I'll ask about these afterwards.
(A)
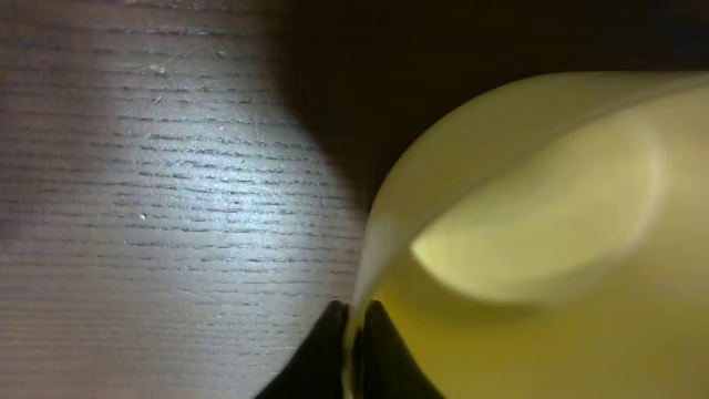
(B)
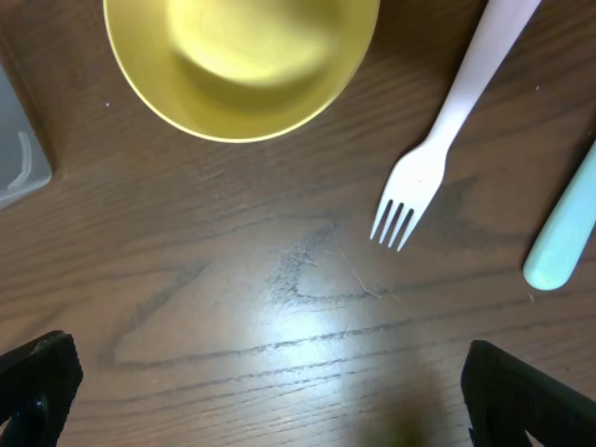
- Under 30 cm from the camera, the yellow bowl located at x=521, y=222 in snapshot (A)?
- Yes.
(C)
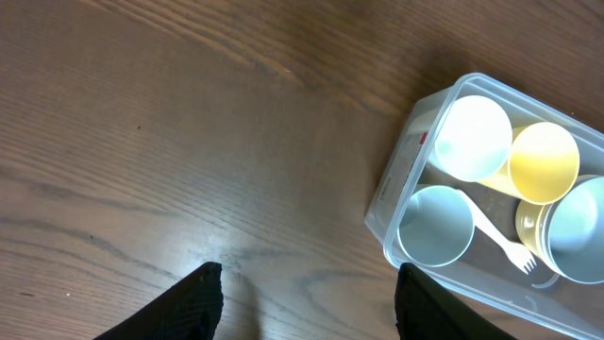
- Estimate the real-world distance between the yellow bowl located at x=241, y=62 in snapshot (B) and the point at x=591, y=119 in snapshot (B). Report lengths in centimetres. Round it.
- 18 cm.
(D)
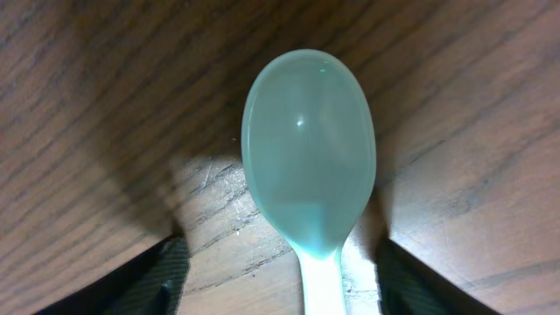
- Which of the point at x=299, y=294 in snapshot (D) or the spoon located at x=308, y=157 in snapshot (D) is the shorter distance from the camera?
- The spoon located at x=308, y=157 in snapshot (D).
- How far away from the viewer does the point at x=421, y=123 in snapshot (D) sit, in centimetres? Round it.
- 7 cm.
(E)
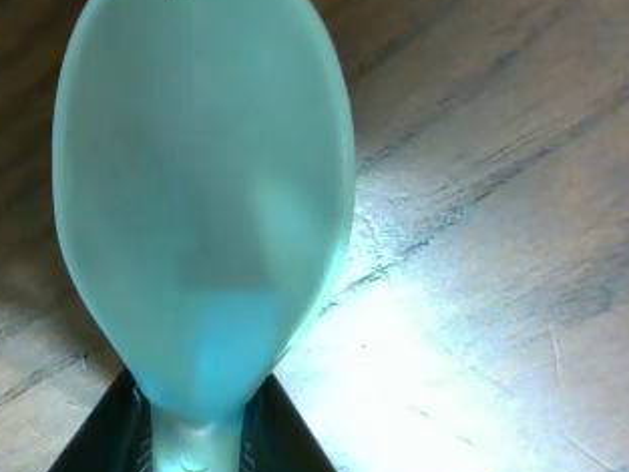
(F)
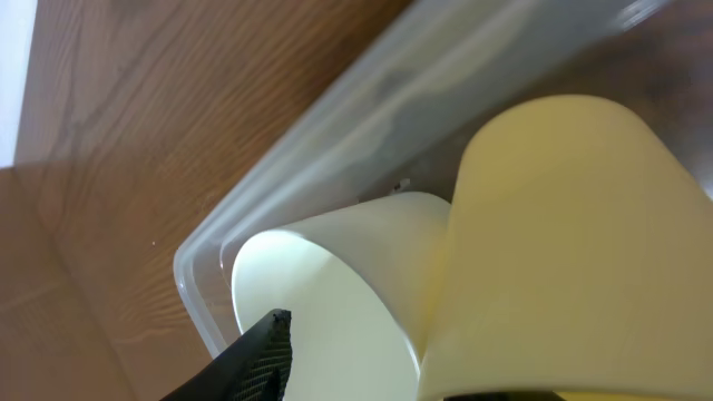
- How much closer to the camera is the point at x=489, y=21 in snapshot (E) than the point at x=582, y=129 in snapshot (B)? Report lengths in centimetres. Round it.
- 14 cm.
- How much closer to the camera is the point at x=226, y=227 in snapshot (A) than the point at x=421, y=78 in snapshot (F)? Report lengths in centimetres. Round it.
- 5 cm.
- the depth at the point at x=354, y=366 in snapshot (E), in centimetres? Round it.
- 10 cm.
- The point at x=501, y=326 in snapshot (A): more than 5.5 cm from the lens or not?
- Yes.
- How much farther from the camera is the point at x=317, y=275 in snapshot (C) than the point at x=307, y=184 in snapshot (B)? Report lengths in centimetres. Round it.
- 14 cm.
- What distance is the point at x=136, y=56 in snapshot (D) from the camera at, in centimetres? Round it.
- 7 cm.
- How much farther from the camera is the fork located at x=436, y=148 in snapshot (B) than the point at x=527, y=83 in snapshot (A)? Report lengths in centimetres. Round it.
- 12 cm.
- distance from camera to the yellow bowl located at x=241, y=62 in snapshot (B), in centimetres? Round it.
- 21 cm.
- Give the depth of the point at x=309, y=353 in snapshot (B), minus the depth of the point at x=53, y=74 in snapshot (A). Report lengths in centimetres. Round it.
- 17 cm.
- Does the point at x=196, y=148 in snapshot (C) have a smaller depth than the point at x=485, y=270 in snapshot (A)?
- No.
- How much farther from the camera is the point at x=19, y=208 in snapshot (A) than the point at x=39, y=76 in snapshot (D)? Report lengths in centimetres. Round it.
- 3 cm.
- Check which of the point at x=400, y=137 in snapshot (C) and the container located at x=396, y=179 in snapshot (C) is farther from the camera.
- The point at x=400, y=137 in snapshot (C).
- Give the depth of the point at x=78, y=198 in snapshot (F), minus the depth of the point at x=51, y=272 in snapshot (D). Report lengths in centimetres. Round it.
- 36 cm.
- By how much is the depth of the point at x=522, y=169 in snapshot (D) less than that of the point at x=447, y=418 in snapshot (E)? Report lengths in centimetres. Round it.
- 3 cm.
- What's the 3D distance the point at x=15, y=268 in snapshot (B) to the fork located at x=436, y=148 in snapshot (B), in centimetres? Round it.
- 28 cm.
